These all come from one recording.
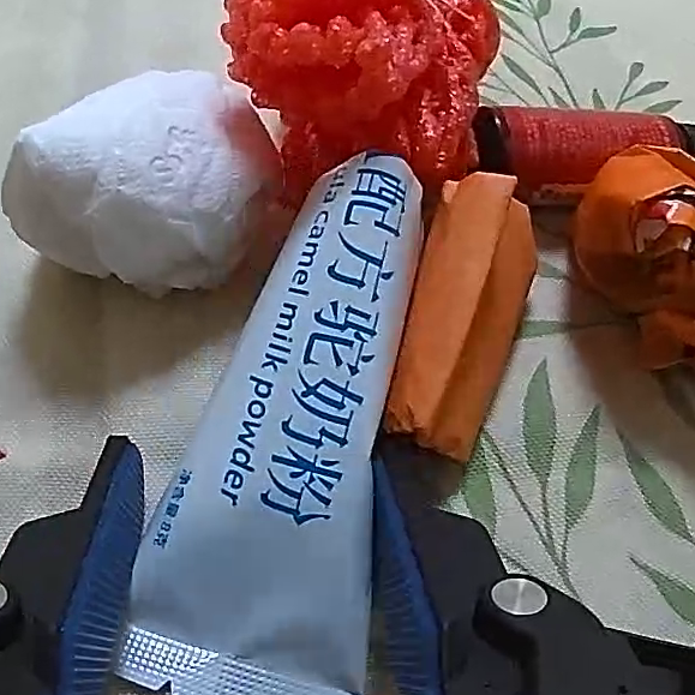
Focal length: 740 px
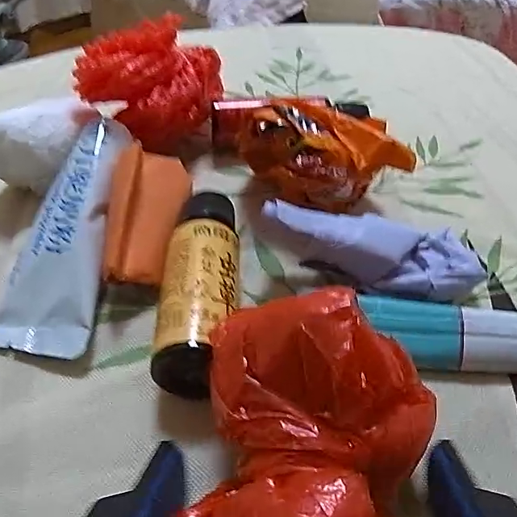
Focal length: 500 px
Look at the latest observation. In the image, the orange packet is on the left.
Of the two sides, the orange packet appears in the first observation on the right.
